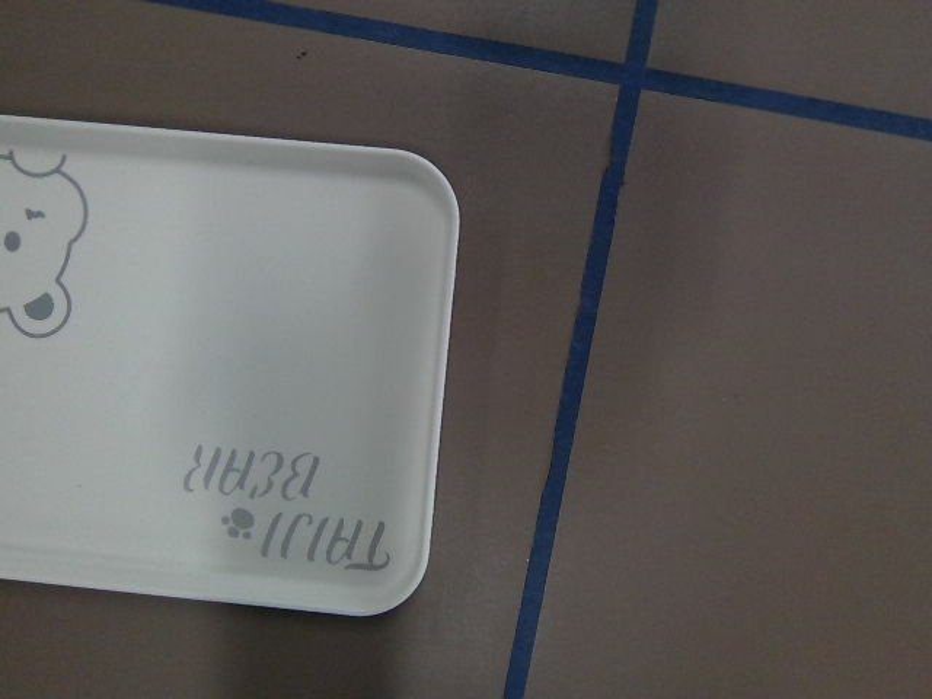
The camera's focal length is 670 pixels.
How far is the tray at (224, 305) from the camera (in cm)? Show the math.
Physical size ≈ 22.7 cm
Edge pixels: (192, 597), (232, 136)
Apparent size = √((232 - 192)² + (597 - 136)²) = 463 px
Depth = focal length × physical size / apparent size = 670 × 22.7 / 463 = 32.8 cm
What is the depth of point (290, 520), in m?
0.335
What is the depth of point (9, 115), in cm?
32.9
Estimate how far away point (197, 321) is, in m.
0.332
